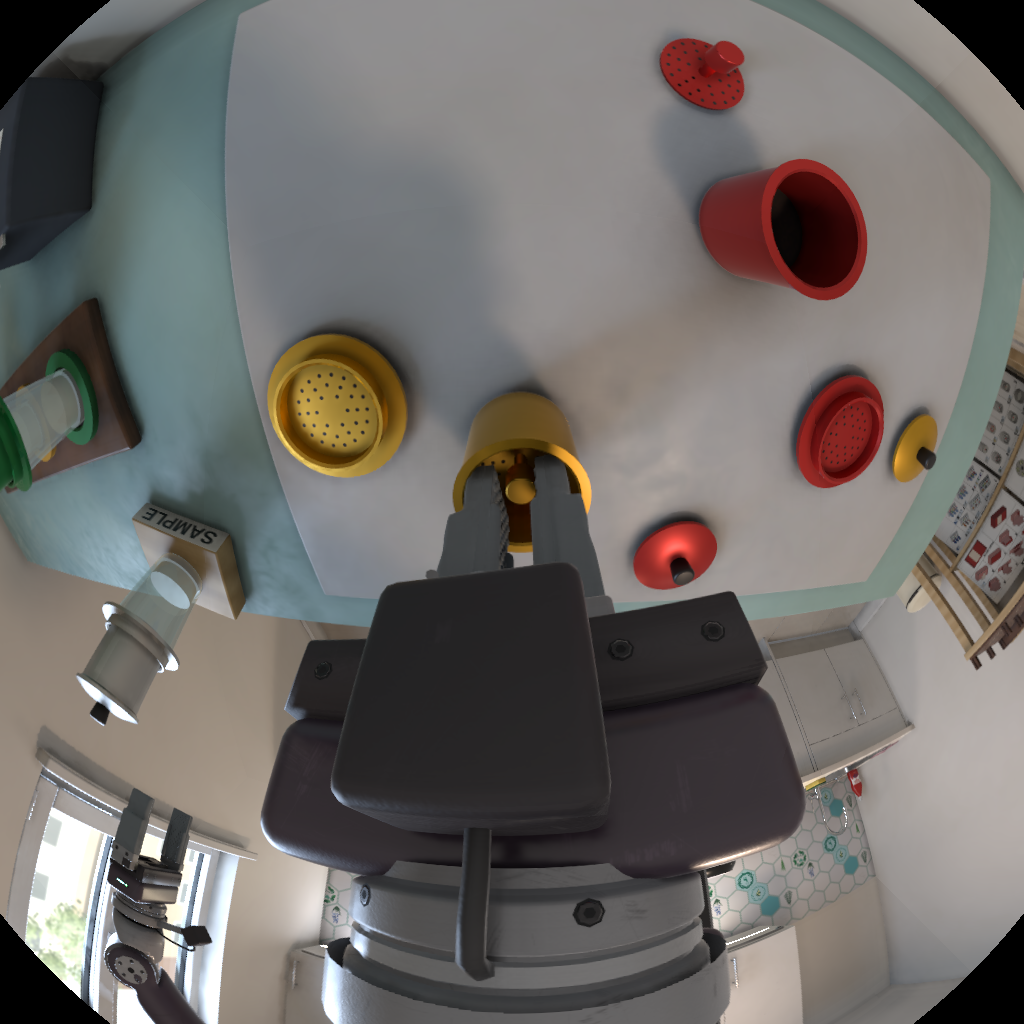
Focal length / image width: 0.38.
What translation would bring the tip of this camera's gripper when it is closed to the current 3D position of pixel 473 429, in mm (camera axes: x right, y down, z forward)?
(-21, -28, 14)

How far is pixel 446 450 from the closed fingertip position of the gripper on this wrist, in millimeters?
61

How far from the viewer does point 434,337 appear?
0.542 ft

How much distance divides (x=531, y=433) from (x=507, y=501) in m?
0.053

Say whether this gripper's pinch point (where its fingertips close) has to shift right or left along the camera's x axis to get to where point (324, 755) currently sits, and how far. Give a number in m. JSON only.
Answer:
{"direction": "left", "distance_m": 0.037}

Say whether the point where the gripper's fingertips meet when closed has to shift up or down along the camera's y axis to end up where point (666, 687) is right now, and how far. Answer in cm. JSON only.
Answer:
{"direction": "down", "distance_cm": 3.8}

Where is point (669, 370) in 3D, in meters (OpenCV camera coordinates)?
(0.077, -0.069, 0.172)

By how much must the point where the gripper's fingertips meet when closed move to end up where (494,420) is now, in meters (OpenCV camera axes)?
(-0.011, -0.029, 0.000)

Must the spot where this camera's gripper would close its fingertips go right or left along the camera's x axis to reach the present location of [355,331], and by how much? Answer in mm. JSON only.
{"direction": "left", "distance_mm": 77}

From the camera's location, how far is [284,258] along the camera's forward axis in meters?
0.136

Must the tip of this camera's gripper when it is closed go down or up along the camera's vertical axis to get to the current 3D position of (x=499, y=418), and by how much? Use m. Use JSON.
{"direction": "up", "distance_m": 0.029}

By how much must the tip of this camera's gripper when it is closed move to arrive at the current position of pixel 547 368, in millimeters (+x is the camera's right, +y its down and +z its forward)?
(13, -58, 16)

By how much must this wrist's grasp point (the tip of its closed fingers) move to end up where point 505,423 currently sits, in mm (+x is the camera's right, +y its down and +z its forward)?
(-6, -26, -7)

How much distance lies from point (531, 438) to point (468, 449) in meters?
0.033

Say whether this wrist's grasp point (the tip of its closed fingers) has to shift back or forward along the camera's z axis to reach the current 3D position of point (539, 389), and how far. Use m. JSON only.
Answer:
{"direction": "forward", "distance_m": 0.023}

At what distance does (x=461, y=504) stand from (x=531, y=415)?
0.151 feet

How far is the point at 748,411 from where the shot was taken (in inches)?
7.20

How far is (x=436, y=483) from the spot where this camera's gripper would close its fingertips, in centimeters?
7.1

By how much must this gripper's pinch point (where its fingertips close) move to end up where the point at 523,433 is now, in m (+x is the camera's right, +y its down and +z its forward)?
(0.001, -0.020, -0.016)

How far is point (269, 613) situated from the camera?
31.2cm
